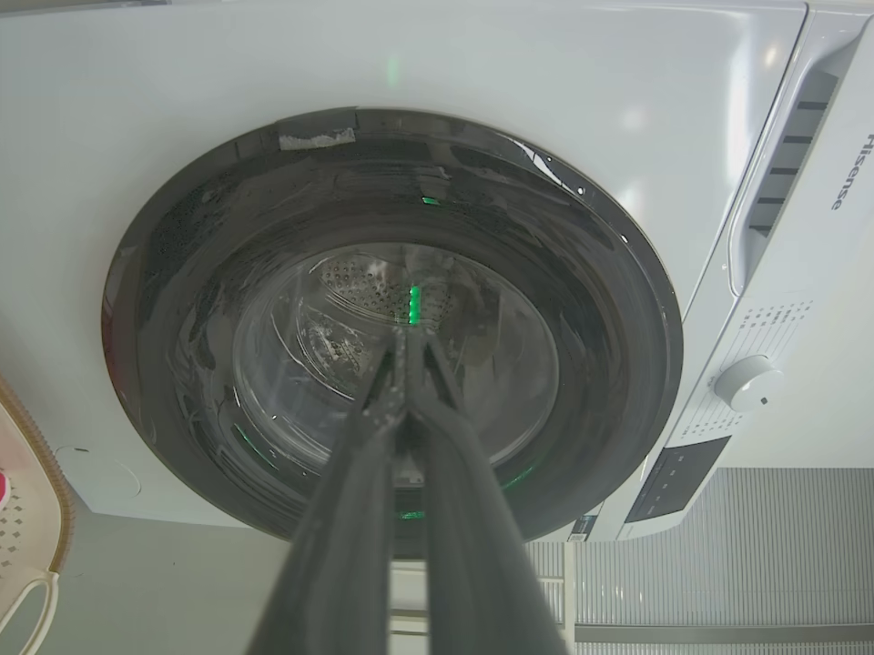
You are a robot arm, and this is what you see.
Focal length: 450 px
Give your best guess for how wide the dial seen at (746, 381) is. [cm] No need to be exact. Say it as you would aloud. Six centimetres.
